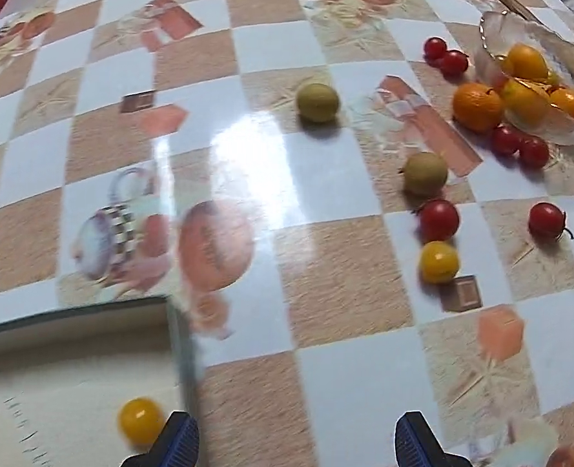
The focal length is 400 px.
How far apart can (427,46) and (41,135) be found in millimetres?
305

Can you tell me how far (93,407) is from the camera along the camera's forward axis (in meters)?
0.170

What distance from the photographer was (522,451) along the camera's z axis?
0.162 m

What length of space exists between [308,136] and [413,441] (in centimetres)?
19.7

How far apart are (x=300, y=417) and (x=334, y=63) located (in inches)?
9.65

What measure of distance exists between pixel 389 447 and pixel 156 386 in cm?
11.8

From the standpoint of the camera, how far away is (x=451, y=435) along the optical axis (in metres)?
0.168

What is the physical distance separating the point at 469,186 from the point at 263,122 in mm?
137

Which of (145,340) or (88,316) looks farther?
(145,340)

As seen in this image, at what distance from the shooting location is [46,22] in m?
0.342

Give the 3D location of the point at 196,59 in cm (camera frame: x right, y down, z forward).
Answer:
(-7.0, -14.0, 28.9)

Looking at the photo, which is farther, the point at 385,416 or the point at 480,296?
the point at 480,296

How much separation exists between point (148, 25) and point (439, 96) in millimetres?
257

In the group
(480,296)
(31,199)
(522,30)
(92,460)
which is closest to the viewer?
(92,460)

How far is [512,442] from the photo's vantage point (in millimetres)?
164

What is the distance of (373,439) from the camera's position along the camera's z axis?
0.553 feet

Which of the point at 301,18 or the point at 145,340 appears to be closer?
the point at 145,340

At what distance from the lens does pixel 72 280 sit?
0.207m

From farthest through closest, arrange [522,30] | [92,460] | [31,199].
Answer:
[522,30]
[31,199]
[92,460]

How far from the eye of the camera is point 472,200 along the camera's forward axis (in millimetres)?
230

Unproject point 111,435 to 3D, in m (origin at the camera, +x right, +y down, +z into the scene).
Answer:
(-0.088, 0.095, 0.164)

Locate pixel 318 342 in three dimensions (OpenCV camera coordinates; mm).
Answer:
(16, 53, 190)

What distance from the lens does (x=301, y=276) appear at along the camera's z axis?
0.206 metres
